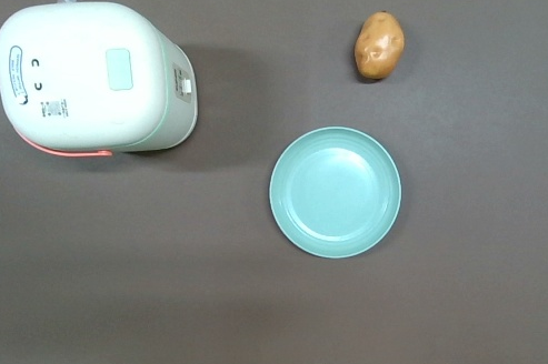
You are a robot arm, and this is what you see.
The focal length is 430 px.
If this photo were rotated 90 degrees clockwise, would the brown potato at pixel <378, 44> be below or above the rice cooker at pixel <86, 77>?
below
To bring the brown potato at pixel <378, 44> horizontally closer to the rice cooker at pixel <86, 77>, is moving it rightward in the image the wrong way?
yes
